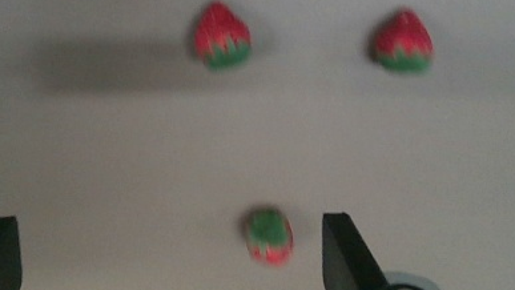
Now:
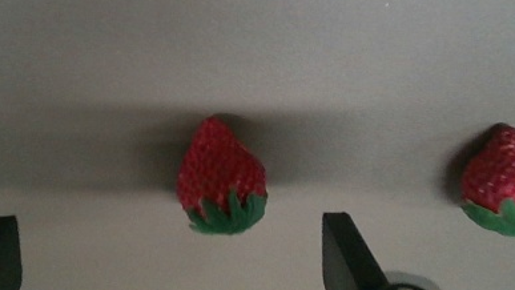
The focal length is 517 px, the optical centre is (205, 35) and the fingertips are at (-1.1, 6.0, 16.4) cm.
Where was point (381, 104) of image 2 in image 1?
out of view
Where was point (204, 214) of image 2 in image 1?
[213, 57]
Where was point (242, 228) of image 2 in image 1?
[237, 61]
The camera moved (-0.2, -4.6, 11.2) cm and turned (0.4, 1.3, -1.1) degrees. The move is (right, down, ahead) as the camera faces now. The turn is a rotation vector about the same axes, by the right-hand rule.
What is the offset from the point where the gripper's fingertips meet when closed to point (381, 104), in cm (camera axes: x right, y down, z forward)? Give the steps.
Match in image 1: out of view, so can't triangulate
Depth by eye ≈ 18.7 cm
Right of the camera = (x − centre x) × depth ÷ focal length = (381 − 205) × 18.7 ÷ 517 = 6.4 cm
Down from the camera = (y − centre y) × depth ÷ focal length = (104 − 35) × 18.7 ÷ 517 = 2.5 cm
Offset = (right, down, depth) − fingertips = (6.4, 2.5, 18.7) − (-1.1, 6.0, 16.4) = (7.5, -3.5, 2.3) cm
If I closed now, would that point be between the fingertips? no
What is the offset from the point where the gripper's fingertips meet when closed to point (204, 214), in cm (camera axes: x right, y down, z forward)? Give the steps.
Match in image 1: (213, 57)
Lens distortion: small
Without the rotation = (213, 57) rotated by (-0.4, -1.3, 1.1) degrees = (201, 61)
Parallax in y = 61 − 214 = -153 px
Pixels from centre = 61 − 35 = 26 px
Depth = (focal length × move down − pixels from centre × move ahead) ÷ parallax = (517 × (-4.6) − 26 × 11.2) ÷ (-153) = (-2378.2 − 291.2) ÷ (-153) = -2669.4 ÷ (-153) = 17.4 cm
Right of the camera = (x − centre x) × depth ÷ focal length = (204 − 205) × 17.4 ÷ 517 = 0.0 cm
Down from the camera = (y − centre y) × depth ÷ focal length = (214 − 35) × 17.4 ÷ 517 = 6.0 cm
Offset = (right, down, depth) − fingertips = (0.0, 6.0, 17.4) − (-1.1, 6.0, 16.4) = (1.1, 0.0, 1.0) cm
If I closed now, would that point be between the fingertips? maybe
